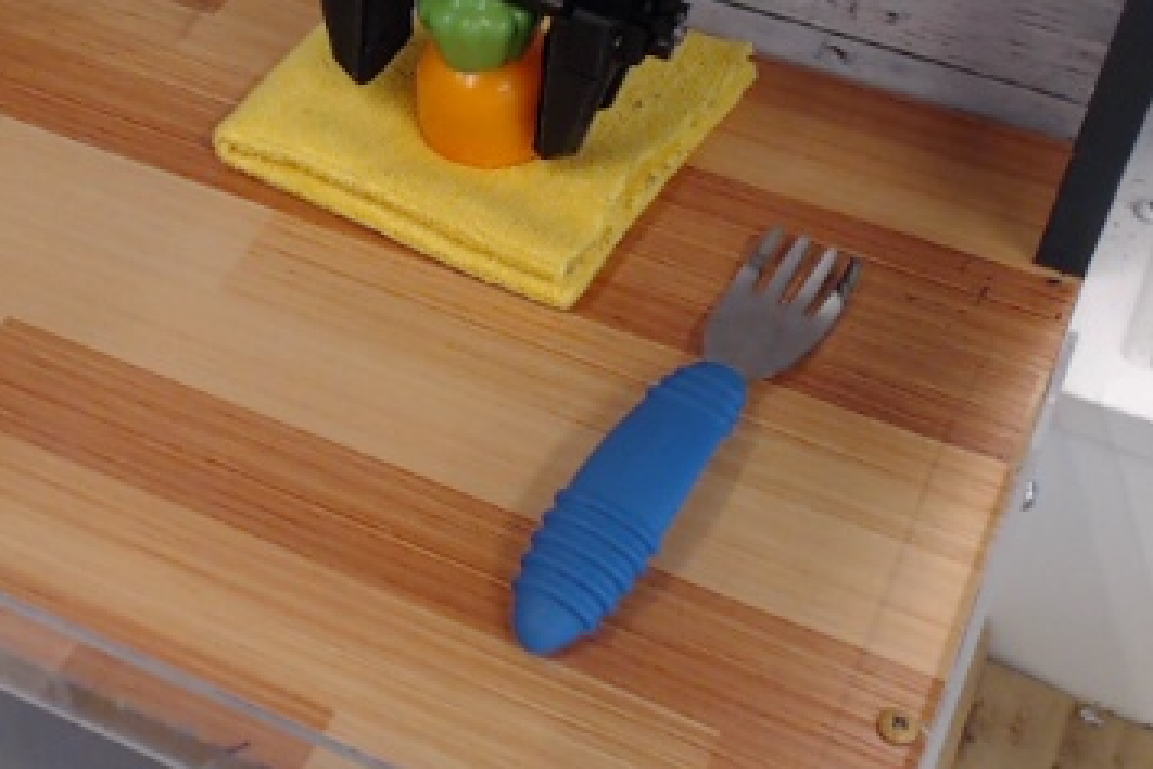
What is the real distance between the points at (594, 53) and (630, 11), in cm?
1.3
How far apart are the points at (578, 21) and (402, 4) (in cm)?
7.4
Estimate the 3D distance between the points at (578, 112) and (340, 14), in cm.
6.5
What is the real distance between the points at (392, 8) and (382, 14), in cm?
0.6
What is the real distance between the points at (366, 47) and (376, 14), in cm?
0.9
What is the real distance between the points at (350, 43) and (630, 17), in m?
0.079
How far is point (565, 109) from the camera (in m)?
0.471
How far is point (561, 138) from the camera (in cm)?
47.9
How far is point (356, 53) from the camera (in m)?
0.497
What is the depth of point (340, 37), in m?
0.496
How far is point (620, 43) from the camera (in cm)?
44.9
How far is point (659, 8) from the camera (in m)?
0.449
